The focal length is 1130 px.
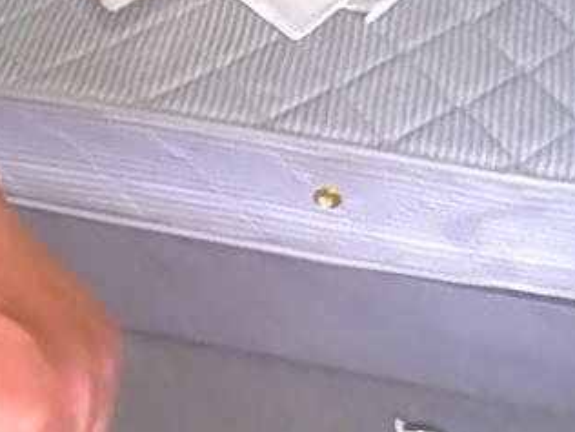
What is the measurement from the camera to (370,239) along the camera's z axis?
1405mm

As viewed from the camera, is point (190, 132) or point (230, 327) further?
point (230, 327)

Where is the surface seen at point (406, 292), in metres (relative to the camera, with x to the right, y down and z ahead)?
(0.149, 0.095, 1.450)

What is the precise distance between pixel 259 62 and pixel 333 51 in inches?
3.70

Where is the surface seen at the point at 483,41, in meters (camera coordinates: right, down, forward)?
(0.249, -0.223, 1.444)

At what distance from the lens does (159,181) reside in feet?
4.521

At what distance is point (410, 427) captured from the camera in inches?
61.16

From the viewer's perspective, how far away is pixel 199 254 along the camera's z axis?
1.453m

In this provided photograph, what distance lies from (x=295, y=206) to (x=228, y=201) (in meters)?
0.083

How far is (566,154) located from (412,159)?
18.1cm

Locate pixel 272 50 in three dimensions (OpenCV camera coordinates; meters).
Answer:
(-0.019, -0.204, 1.379)

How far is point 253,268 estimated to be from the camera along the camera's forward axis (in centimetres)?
146.5

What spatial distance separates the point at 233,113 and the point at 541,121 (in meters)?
0.366

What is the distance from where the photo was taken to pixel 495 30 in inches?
57.17

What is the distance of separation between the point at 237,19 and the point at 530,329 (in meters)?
0.539

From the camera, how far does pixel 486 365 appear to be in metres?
1.566

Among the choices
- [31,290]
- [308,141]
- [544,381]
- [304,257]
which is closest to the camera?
[31,290]

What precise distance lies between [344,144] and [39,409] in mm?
942

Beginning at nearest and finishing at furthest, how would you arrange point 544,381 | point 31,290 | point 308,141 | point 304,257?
point 31,290, point 308,141, point 304,257, point 544,381

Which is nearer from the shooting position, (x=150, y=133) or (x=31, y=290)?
(x=31, y=290)

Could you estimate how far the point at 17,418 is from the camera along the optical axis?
0.386 m

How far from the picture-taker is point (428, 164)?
1.297 metres

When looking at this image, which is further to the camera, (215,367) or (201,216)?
(215,367)
